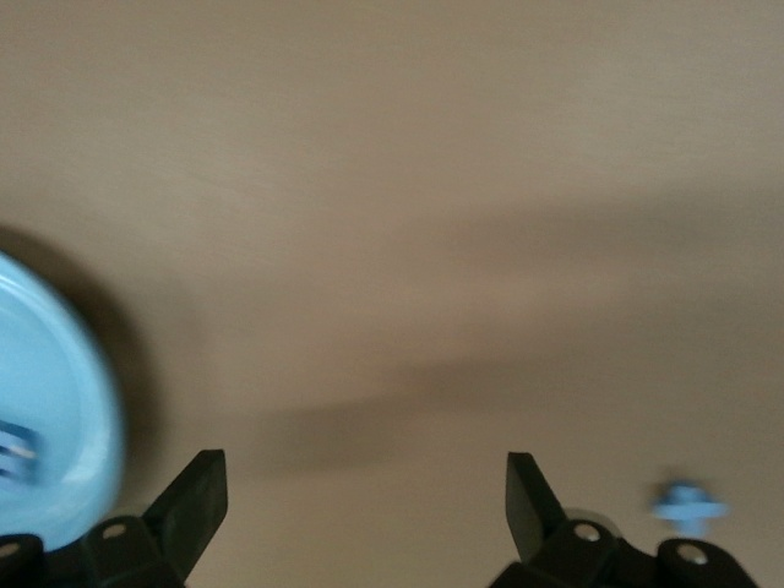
Looking down the gripper's axis, the fingertips are behind the cross by seven centimetres.
For the fingers to point right at the cross, the wrist-cam view says move down.
For the fingers to line up with the cross, the hand should shift sixteen centimetres right.
